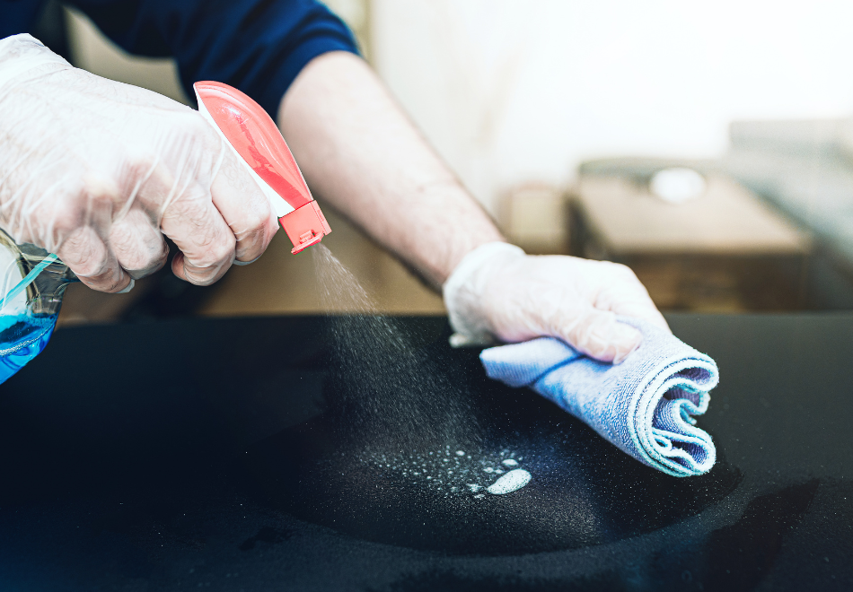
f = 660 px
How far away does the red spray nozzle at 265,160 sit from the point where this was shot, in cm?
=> 35.0 cm.
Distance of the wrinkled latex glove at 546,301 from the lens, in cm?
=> 42.9 cm.
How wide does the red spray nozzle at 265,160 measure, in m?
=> 0.025 m.
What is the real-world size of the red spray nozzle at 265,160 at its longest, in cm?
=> 10.4 cm.
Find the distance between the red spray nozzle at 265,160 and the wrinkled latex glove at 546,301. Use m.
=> 0.198 m.
